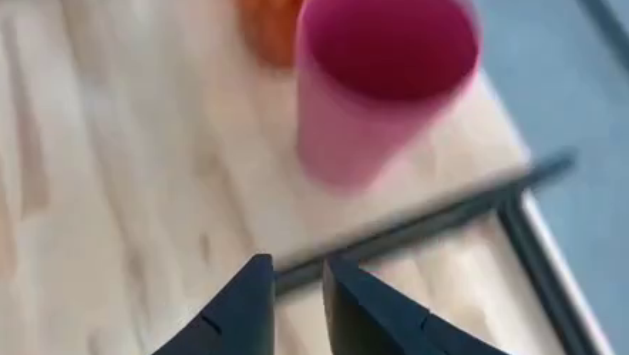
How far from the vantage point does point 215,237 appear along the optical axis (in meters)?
0.439

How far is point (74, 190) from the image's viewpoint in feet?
1.435

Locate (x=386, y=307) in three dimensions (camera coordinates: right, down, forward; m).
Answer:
(0.012, 0.022, 0.080)

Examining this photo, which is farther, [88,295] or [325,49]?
[88,295]

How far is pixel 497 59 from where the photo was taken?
1.549m

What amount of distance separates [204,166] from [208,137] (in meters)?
0.031

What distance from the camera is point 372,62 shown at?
25.0 cm

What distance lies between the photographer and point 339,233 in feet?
0.990

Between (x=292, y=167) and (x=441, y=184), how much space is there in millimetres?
100

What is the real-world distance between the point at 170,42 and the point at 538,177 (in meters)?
0.392

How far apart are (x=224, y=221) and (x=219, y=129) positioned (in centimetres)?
15.1

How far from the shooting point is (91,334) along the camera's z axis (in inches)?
15.63

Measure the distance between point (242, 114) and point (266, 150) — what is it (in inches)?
1.24

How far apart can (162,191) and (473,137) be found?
0.287 m

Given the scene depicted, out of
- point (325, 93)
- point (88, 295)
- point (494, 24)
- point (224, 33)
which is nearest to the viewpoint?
point (325, 93)

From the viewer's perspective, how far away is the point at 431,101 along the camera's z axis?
21.9 cm

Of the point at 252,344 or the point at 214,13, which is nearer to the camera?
the point at 252,344

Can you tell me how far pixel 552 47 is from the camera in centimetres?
158.8

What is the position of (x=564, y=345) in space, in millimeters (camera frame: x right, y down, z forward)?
(224, 152, 435)

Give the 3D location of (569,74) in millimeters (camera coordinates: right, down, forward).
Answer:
(801, -322, 1562)

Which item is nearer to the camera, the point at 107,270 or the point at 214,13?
the point at 214,13

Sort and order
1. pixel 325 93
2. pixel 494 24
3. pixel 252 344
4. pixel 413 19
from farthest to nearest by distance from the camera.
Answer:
pixel 494 24 → pixel 413 19 → pixel 325 93 → pixel 252 344

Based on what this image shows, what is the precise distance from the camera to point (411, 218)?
27.5 centimetres
